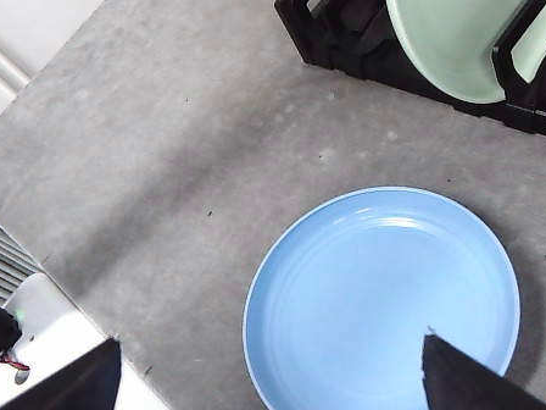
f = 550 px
the spot at pixel (350, 248) range from camera (centimeters) ... 43.8
distance from camera to the spot at pixel (355, 375) (centimeters) ... 38.4
dist the blue plate located at (382, 316) to the counter located at (165, 165) (centimeters) ... 31.7
sensor-to-spot at pixel (255, 121) distance (centimeters) ... 58.2
line length the spot at pixel (350, 248) to the spot at pixel (255, 121) (centimeters) ... 20.5
distance from camera to the counter located at (165, 165) (centimeters) ... 61.1
